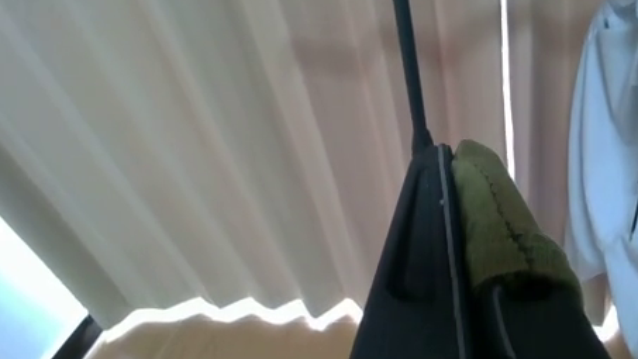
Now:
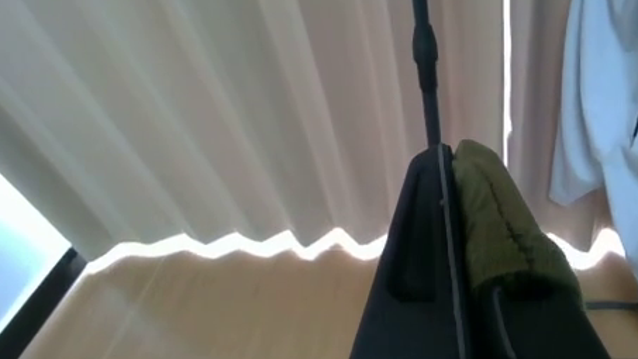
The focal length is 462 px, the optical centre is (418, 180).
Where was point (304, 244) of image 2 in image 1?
[315, 314]
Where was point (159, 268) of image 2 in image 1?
[174, 334]
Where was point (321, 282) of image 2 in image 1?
[332, 352]
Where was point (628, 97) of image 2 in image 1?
[628, 189]
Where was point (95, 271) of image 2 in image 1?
[110, 339]
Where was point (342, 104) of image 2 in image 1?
[352, 184]
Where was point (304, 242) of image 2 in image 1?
[315, 313]
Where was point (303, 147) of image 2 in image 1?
[314, 222]
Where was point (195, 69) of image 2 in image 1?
[214, 151]
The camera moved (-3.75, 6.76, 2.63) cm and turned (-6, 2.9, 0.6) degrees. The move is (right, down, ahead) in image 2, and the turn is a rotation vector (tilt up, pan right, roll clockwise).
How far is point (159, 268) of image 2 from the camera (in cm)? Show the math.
Same point in image 1: (174, 334)
Lens distortion: small
With the camera's turn undone = (174, 334) rotated by (6, -2.9, -0.6) degrees = (152, 288)
Shift in y = 288 - 268 = 20 px
Pixels from centre = 288 - 180 = 108 px
Depth = (focal length * move down - pixels from centre * move ahead) / shift = (462 * 6.76 - 108 * 2.63) / 20 = (3123.12 - 284.04) / 20 = 2839.08 / 20 = 142.0 cm
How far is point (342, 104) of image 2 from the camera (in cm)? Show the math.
Same point in image 1: (352, 184)
Lens distortion: small
With the camera's turn undone = (352, 184) rotated by (6, -2.9, -0.6) degrees = (327, 136)
Shift in y = 136 - 104 = 32 px
Pixels from centre = 136 - 180 = -44 px
Depth = (focal length * move down - pixels from centre * move ahead) / shift = (462 * 6.76 - (-44) * 2.63) / 32 = (3123.12 - (-115.72)) / 32 = 3238.84 / 32 = 101.2 cm
